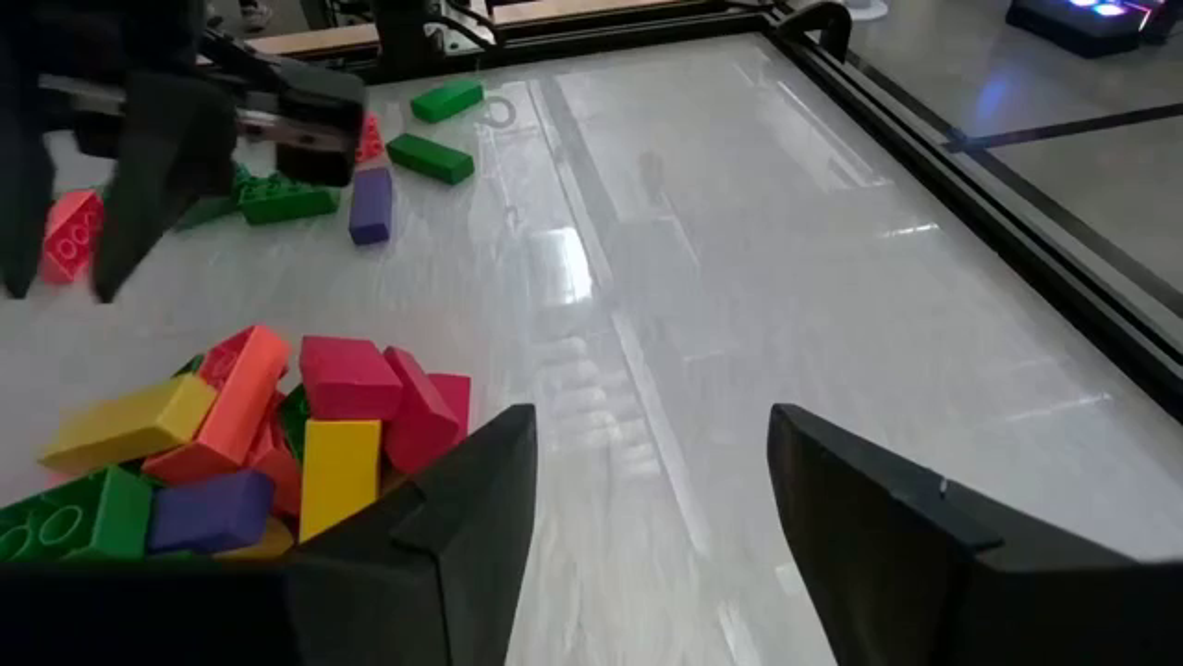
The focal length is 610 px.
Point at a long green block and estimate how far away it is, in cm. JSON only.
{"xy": [416, 154], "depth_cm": 47.3}
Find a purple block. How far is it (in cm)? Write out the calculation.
Position in the image: (211, 511)
Opposite edges: (151, 525), (270, 504)
Span in the image = √((270 - 151)² + (525 - 504)²) = 121 px
Real span ≈ 4.2 cm
Depth = focal length · real span / span in the image = 610 · 4.2 / 121 = 21.2 cm
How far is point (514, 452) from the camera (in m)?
0.086
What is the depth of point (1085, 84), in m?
2.194
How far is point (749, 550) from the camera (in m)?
0.254
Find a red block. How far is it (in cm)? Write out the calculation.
Position in the image: (352, 380)
Opposite edges: (304, 378), (398, 378)
Span in the image = 398 - 304 = 94 px
Real span ≈ 3.4 cm
Depth = focal length · real span / span in the image = 610 · 3.4 / 94 = 22.1 cm
